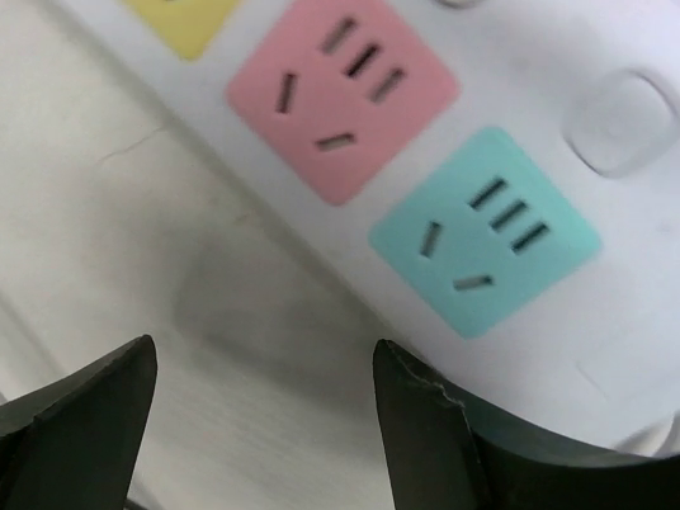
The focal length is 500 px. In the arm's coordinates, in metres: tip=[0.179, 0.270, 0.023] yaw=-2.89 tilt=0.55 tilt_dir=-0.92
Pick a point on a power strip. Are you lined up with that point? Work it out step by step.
Power strip: pixel (471, 143)
Where the gripper would land: (272, 336)
Error right in the image: about 0.052 m
Error up in the image: about 0.061 m
Image right, in the arm's axes = (cos(yaw), sin(yaw)) = (cos(-2.89), sin(-2.89)) = (-0.969, -0.249)
Image up, in the arm's axes = (-sin(yaw), cos(yaw)) = (0.249, -0.969)
Move = error right * image right + error up * image up = 0.052 * (-0.969, -0.249) + 0.061 * (0.249, -0.969) = (-0.035, -0.072) m
Target = tip + move = (0.179, 0.270) + (-0.035, -0.072) = (0.144, 0.198) m
Length of the move = sqrt((-0.035)^2 + (-0.072)^2) = 0.080 m
Lined up (within 0.02 m)? 0.080 >= 0.02, so no
